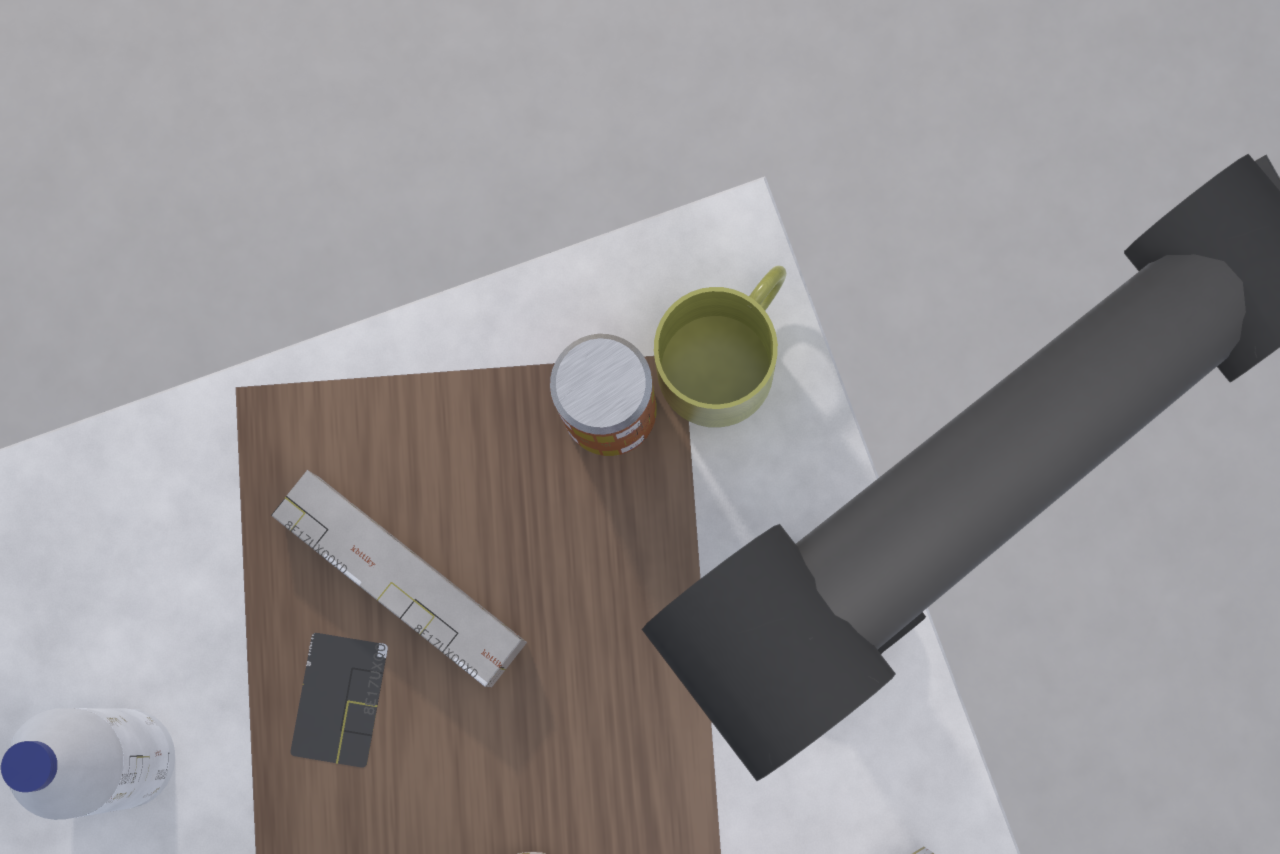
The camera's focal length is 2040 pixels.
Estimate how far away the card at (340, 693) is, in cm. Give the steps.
True size ~ 8.6 cm
Edge pixels: (328, 761), (350, 638)
Size in pixels = sqrt((350 - 328)**2 + (761 - 638)**2) = 125 px
Depth = focal length * true size / size in pixels = 2040 * 8.6 / 125 = 140.4 cm
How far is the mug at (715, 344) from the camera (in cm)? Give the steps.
True size ~ 9.6 cm
Edge pixels: (706, 426), (722, 287)
Size in pixels = sqrt((722 - 706)**2 + (426 - 287)**2) = 140 px
Depth = focal length * true size / size in pixels = 2040 * 9.6 / 140 = 139.9 cm
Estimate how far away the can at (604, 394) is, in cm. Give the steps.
True size ~ 6.4 cm
Edge pixels: (561, 416), (650, 372)
Size in pixels = sqrt((650 - 561)**2 + (416 - 372)**2) = 99 px
Depth = focal length * true size / size in pixels = 2040 * 6.4 / 99 = 131.9 cm
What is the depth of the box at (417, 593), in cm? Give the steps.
True size ~ 19.0 cm
Edge pixels: (290, 492), (507, 665)
Size in pixels = sqrt((507 - 290)**2 + (665 - 492)**2) = 278 px
Depth = focal length * true size / size in pixels = 2040 * 19.0 / 278 = 139.4 cm
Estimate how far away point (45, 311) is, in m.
2.251
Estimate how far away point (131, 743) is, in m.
1.315
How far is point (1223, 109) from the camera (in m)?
2.236
